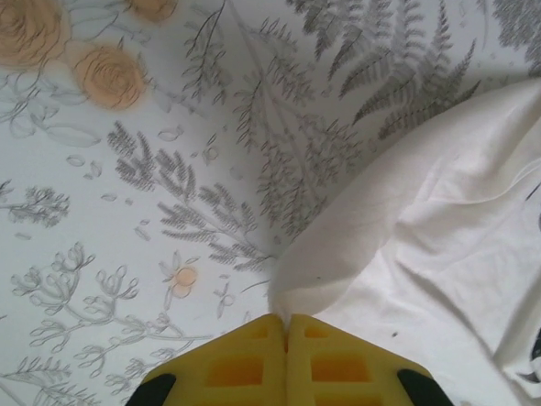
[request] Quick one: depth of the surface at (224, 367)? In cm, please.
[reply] Around 7.2 centimetres
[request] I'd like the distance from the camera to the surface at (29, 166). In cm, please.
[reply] Around 15.5 centimetres
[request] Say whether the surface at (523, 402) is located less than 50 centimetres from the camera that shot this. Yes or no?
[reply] Yes
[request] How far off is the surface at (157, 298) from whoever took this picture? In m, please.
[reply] Around 0.189 metres
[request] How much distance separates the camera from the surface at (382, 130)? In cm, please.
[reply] Around 22.3 centimetres
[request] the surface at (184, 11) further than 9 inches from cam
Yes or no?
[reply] No
